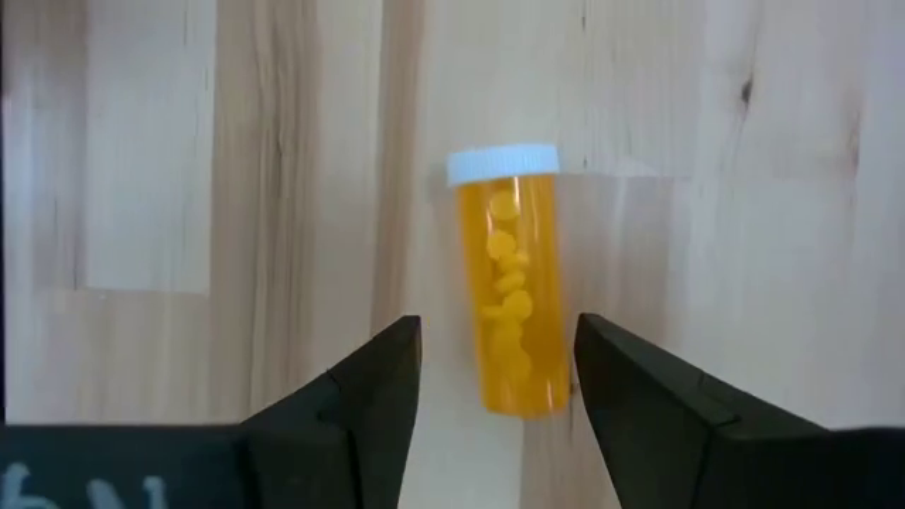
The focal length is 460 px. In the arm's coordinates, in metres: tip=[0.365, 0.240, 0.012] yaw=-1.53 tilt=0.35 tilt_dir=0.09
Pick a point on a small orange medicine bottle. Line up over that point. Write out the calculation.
Small orange medicine bottle: pixel (511, 289)
Going straight down, the gripper lands at: (502, 332)
Offset right in the image ~ 0.001 m
Offset up in the image ~ 0.011 m
Image right, in the arm's axes = (cos(yaw), sin(yaw)) = (cos(-1.53), sin(-1.53)) = (0.041, -0.999)
Image up, in the arm's axes = (-sin(yaw), cos(yaw)) = (0.999, 0.041)
Move = offset right * image right + offset up * image up = 0.001 * (0.041, -0.999) + 0.011 * (0.999, 0.041) = (0.011, -0.001) m
Target = tip + move = (0.365, 0.240) + (0.011, -0.001) = (0.376, 0.239) m
Length of the move = sqrt(0.011**2 + (-0.001)**2) = 0.011 m
Already lined up (within 0.02 m)? 0.011 < 0.02, so yes
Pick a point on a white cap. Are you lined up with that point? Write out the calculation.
White cap: pixel (504, 164)
Going straight down, the gripper lands at: (502, 332)
Offset right in the image ~ 0.000 m
Offset up in the image ~ 0.041 m
Image right, in the arm's axes = (cos(yaw), sin(yaw)) = (cos(-1.53), sin(-1.53)) = (0.041, -0.999)
Image up, in the arm's axes = (-sin(yaw), cos(yaw)) = (0.999, 0.041)
Move = offset right * image right + offset up * image up = 0.000 * (0.041, -0.999) + 0.041 * (0.999, 0.041) = (0.041, 0.002) m
Target = tip + move = (0.365, 0.240) + (0.041, 0.002) = (0.406, 0.242) m
Length of the move = sqrt(0.041**2 + 0.002**2) = 0.041 m
Lined up (within 0.02 m)? 0.041 >= 0.02, so no
